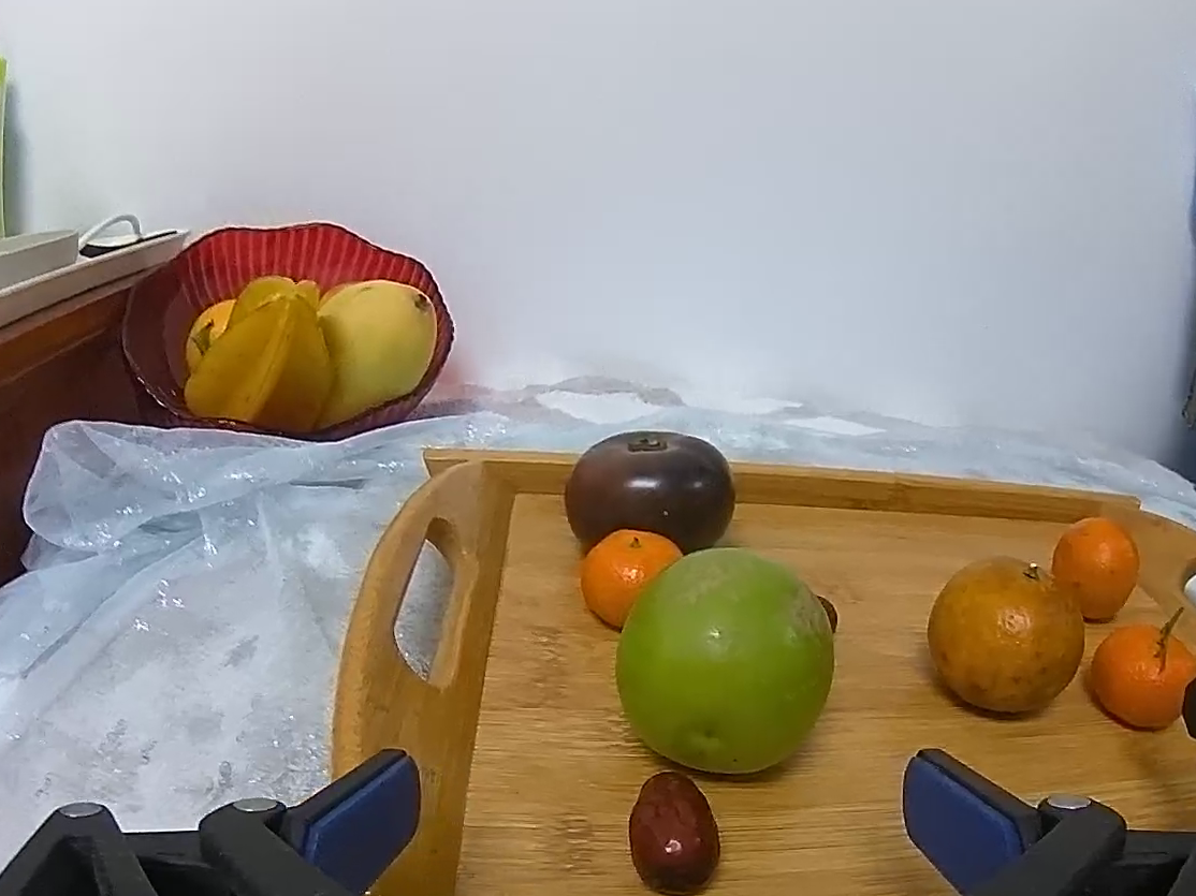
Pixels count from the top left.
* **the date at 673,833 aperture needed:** 2 centimeters
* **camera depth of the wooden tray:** 18 centimeters
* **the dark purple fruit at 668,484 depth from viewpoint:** 30 centimeters
